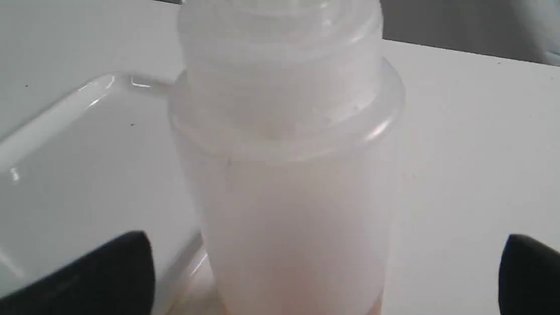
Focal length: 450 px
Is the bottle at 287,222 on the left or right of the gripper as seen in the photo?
left

